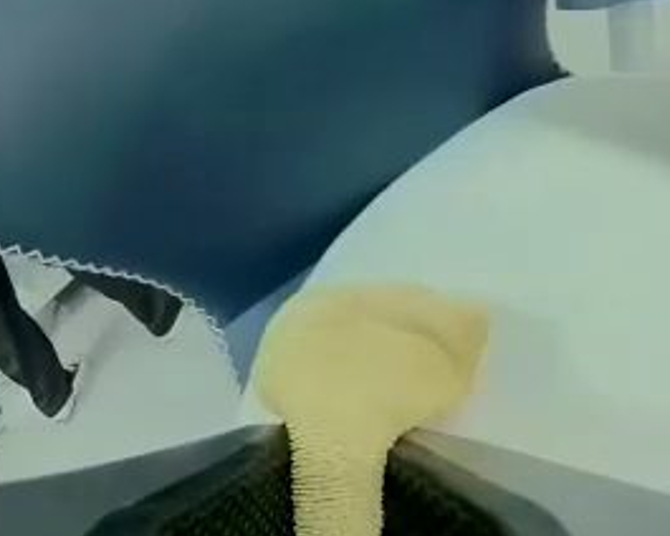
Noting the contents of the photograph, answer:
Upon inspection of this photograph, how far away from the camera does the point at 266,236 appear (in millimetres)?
253

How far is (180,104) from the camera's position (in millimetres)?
191

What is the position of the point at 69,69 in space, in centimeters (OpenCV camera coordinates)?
(-13.4, -9.7, 15.3)

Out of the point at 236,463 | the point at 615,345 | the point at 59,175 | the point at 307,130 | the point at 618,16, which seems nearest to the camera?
the point at 236,463

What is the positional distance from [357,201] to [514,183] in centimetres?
10.7

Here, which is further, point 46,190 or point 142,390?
point 142,390

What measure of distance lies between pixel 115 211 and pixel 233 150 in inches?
3.06

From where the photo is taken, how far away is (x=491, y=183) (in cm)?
22.8

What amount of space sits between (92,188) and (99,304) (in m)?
1.295

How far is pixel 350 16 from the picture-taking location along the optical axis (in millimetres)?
203

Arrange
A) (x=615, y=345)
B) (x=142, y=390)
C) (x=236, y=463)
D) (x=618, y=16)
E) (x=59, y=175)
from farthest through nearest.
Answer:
(x=142, y=390) → (x=618, y=16) → (x=59, y=175) → (x=615, y=345) → (x=236, y=463)

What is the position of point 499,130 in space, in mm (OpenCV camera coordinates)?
(120, -99, 254)

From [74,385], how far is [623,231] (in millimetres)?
1380

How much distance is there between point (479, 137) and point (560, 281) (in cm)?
13.4

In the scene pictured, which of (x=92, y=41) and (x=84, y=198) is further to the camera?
(x=84, y=198)

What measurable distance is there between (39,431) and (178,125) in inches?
52.73

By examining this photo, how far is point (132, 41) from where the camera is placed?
16.3 cm

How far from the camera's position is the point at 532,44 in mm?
263

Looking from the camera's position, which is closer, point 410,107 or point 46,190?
point 46,190

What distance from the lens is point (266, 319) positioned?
26.4 cm

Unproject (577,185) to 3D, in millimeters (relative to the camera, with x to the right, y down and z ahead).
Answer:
(141, -46, 197)

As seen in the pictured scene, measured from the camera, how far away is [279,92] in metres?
0.211

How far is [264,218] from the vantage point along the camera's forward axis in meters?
0.246
